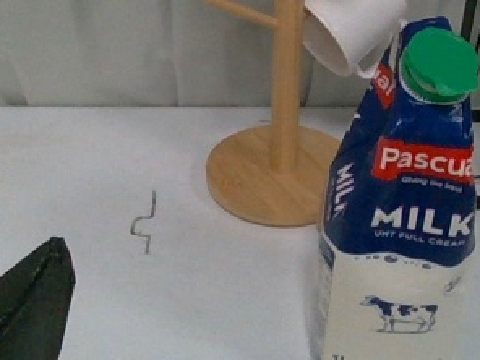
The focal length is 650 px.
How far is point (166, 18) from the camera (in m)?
0.563
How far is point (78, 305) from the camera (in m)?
0.422
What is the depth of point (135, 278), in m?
0.443
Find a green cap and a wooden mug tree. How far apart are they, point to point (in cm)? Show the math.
Green cap: at (440, 60), depth: about 26.5 cm
Wooden mug tree: at (268, 172), depth: about 52.3 cm
Gap in the image plane: about 9.9 cm
Depth gap = 52.3 - 26.5 = 25.8 cm
Straight-line distance = sqrt(gap in the image plane^2 + depth gap^2) = sqrt(9.9^2 + 25.8^2) = 27.6 cm
